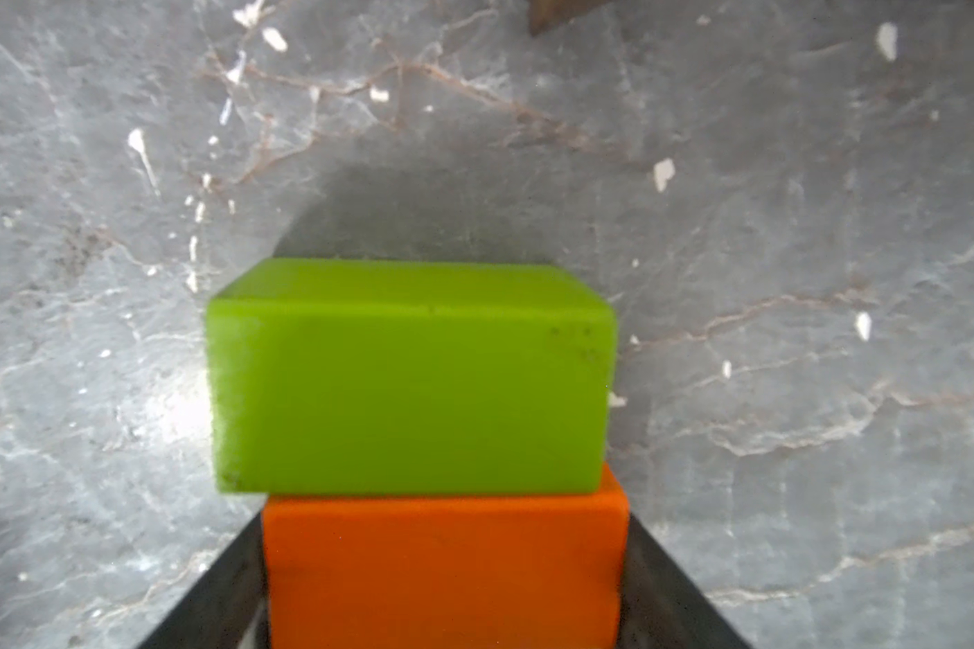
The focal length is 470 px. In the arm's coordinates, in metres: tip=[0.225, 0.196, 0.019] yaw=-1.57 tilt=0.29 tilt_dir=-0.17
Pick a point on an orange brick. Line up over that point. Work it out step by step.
Orange brick: pixel (395, 576)
Spot straight below the gripper: (455, 521)
Offset right in the picture ≈ -0.010 m
Offset up in the picture ≈ 0.010 m (as if seen from straight overhead; perspective puts the point's pixel below the landing spot)
Picture right, in the arm's axes = (cos(yaw), sin(yaw)) = (cos(-1.57), sin(-1.57)) = (0.001, -1.000)
Picture up, in the arm's axes = (-sin(yaw), cos(yaw)) = (1.000, 0.001)
Move = offset right · picture right + offset up · picture up = -0.010 · (0.001, -1.000) + 0.010 · (1.000, 0.001) = (0.010, 0.010) m
Target = tip + move = (0.225, 0.196) + (0.010, 0.010) = (0.235, 0.206) m
Distance to move = √(0.010² + 0.010²) = 0.014 m
Lined up before moving (within 0.02 m)? 0.014 < 0.02, so yes
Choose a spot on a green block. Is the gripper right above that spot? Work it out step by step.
Green block: pixel (395, 377)
Spot straight below the gripper: (455, 521)
Offset right in the picture ≈ -0.010 m
Offset up in the picture ≈ 0.039 m
Picture right, in the arm's axes = (cos(yaw), sin(yaw)) = (cos(-1.57), sin(-1.57)) = (0.001, -1.000)
Picture up, in the arm's axes = (-sin(yaw), cos(yaw)) = (1.000, 0.001)
Move = offset right · picture right + offset up · picture up = -0.010 · (0.001, -1.000) + 0.039 · (1.000, 0.001) = (0.039, 0.010) m
Target = tip + move = (0.225, 0.196) + (0.039, 0.010) = (0.264, 0.206) m
Distance to move = √(0.039² + 0.010²) = 0.040 m
Lined up (within 0.02 m)? 0.040 ≥ 0.02, so no
